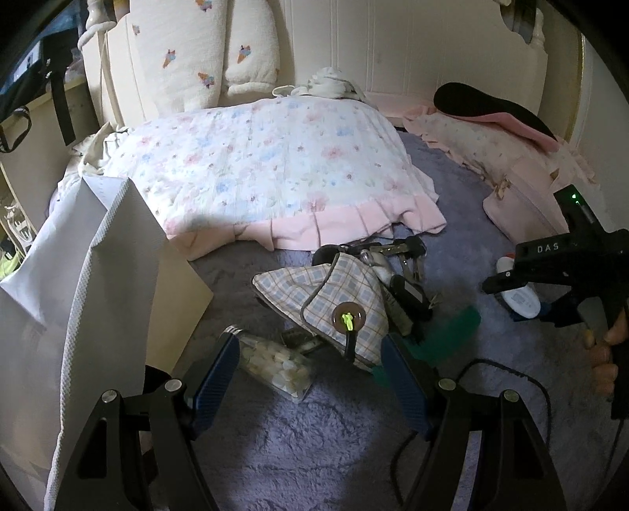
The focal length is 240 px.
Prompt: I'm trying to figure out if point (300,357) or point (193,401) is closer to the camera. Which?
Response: Pretty sure it's point (193,401).

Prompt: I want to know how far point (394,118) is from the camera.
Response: About 0.555 meters from the camera.

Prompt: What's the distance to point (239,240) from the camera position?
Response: Depth: 0.296 meters.

